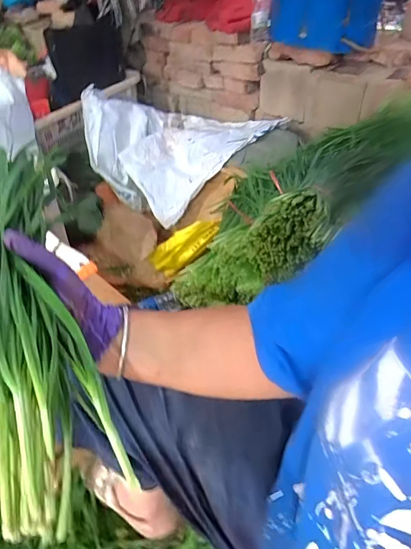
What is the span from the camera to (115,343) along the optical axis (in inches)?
13.61

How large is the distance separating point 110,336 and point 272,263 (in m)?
0.431

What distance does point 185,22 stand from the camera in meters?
1.686

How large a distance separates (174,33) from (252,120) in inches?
21.01

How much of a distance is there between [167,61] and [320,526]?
1823 millimetres

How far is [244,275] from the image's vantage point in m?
0.793

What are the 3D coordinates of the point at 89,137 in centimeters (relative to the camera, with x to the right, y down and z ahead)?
(-41.8, -49.4, 137.8)

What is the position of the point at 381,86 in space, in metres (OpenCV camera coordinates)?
(0.557, -0.597, 1.253)

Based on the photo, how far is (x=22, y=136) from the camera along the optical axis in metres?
1.370

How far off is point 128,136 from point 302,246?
1.038 meters

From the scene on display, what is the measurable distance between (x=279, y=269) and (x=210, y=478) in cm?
38.0

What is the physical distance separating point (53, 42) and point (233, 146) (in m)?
0.759

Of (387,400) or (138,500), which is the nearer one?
(387,400)

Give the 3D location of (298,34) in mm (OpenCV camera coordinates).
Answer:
(316, -821, 1321)

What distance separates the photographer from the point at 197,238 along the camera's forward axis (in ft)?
3.633

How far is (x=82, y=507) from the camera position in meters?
0.766

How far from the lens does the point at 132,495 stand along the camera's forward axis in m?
0.717

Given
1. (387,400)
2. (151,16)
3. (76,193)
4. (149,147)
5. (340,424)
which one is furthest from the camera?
(151,16)

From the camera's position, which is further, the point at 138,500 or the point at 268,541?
the point at 138,500

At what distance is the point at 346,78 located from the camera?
1.350m

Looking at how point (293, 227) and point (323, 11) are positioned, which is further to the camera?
point (323, 11)

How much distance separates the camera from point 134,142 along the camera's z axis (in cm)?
149.4

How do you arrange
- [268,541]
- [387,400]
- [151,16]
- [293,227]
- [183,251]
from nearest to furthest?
[387,400], [268,541], [293,227], [183,251], [151,16]
